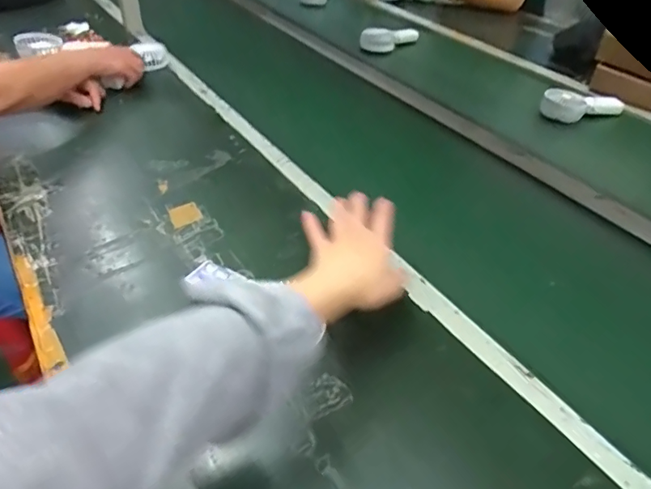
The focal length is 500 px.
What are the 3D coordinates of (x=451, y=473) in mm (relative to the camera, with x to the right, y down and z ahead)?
(118, 215, 468)

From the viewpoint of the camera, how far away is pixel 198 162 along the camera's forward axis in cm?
83.8

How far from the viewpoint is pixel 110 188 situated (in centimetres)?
78.4

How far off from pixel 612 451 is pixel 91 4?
144.5 cm

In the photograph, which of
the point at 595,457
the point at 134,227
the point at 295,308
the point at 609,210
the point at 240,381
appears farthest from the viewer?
the point at 609,210

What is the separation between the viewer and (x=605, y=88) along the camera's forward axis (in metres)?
1.115

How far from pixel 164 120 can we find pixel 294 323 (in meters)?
0.691

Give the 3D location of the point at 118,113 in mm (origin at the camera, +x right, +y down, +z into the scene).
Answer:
(-387, -245, 931)

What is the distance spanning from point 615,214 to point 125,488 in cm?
80.4

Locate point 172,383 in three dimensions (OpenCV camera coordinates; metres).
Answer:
(-0.083, 0.075, 0.271)

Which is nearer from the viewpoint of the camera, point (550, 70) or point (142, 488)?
point (142, 488)

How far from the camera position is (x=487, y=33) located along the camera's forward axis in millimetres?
1647

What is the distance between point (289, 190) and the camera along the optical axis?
782 millimetres

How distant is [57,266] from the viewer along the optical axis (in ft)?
2.114

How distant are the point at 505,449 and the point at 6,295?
0.847m

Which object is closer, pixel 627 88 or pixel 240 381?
pixel 240 381

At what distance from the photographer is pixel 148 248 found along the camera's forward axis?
67.6 centimetres

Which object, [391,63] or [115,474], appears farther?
[391,63]

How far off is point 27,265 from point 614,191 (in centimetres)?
117.7

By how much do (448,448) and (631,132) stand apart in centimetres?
90.3

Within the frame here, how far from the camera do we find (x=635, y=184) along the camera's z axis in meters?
1.121

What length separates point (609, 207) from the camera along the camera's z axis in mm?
802

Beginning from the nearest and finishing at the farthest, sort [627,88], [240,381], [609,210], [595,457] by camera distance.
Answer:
[240,381], [595,457], [609,210], [627,88]
